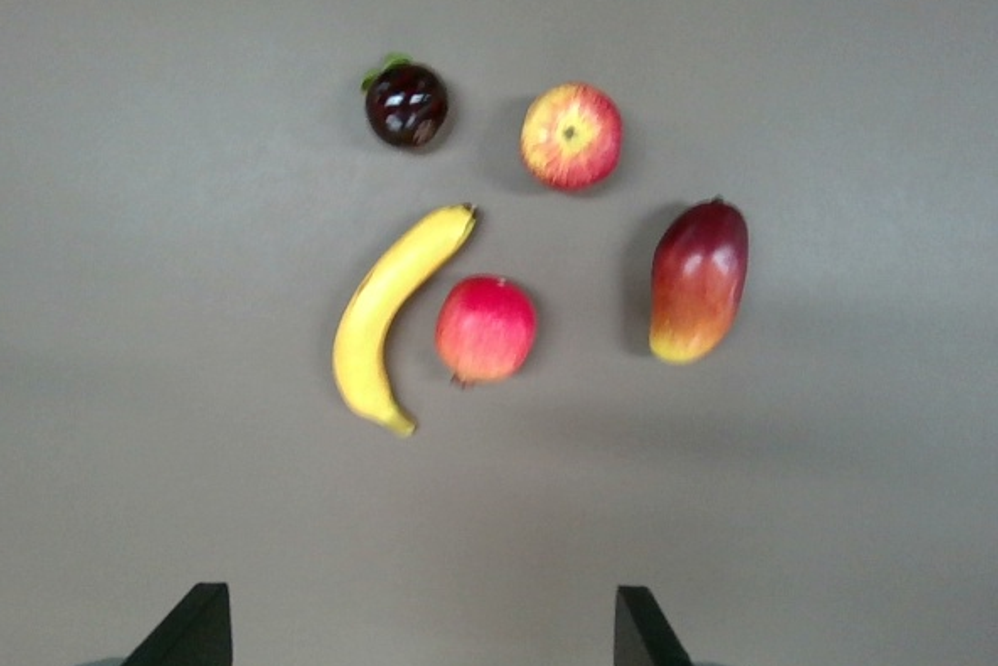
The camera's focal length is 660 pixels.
Input: Sweeping your eyes left to right across the picture, which one do you see second, the dark round fruit at x=408, y=95 or the apple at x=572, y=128?
Output: The apple
Input: Scanning the image like a line of Arabic text, which would you come to first, the apple or the dark round fruit at x=408, y=95?
Output: The apple
Input: If the image is read out row by row starting from the top, is the apple reached after the pinkish-red fruit at x=486, y=324?
Output: No
